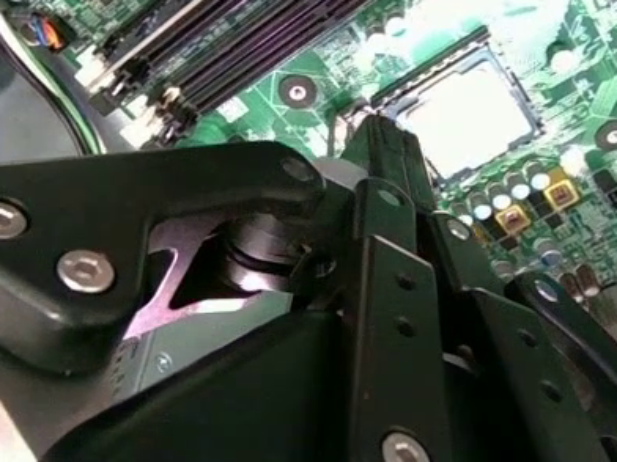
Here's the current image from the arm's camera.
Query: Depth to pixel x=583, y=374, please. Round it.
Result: 11 centimetres.
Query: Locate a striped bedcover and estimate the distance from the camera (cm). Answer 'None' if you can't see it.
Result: None
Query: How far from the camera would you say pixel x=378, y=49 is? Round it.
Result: 18 centimetres.
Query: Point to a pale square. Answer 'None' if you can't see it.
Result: x=469, y=117
